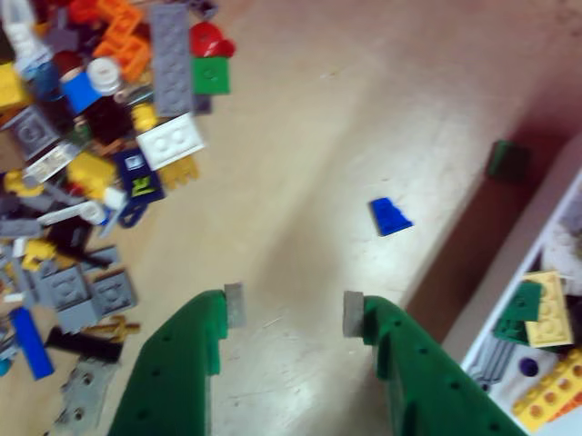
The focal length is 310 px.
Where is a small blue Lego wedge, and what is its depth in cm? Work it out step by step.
Pixel: (391, 216)
Endpoints: (385, 197), (396, 232)
Size in the image = sqrt((396 - 385)**2 + (232 - 197)**2) = 37 px
Physical size ~ 2.5 cm
Depth = focal length * physical size / size in the image = 310 * 2.5 / 37 = 20.9 cm
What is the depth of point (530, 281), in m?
0.192
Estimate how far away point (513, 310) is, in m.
0.190
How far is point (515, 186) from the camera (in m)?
0.211
